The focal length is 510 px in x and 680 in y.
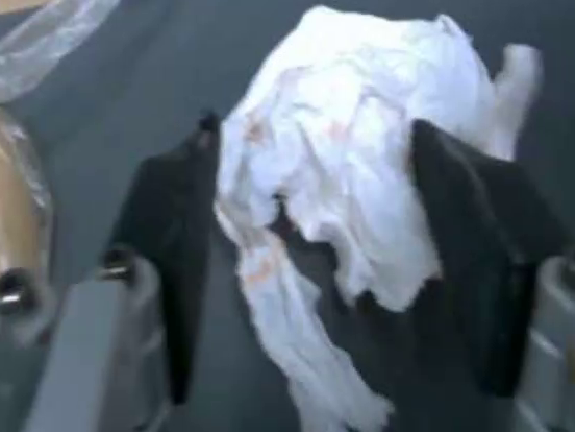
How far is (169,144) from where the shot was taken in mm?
157

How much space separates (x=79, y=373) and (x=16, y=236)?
0.075 meters

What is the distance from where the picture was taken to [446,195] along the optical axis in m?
0.108

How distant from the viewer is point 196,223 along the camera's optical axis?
103 mm

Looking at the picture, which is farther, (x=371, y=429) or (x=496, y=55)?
(x=496, y=55)

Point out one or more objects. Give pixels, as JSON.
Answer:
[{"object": "crumpled tissue", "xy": [360, 139]}]

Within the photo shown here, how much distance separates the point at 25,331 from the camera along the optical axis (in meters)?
0.076

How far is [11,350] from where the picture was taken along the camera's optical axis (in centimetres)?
7.5

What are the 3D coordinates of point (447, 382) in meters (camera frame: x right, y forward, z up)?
(0.035, 0.115, -0.027)

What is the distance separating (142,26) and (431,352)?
0.443 feet

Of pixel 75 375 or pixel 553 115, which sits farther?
pixel 553 115

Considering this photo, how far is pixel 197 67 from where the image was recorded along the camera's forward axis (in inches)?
6.73

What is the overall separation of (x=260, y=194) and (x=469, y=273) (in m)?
0.054

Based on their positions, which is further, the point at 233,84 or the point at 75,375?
the point at 233,84

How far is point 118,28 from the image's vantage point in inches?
7.39

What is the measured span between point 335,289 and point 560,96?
0.078 m

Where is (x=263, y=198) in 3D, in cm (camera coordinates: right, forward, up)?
(-0.6, 13.0, 0.4)

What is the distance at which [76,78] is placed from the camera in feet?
0.587
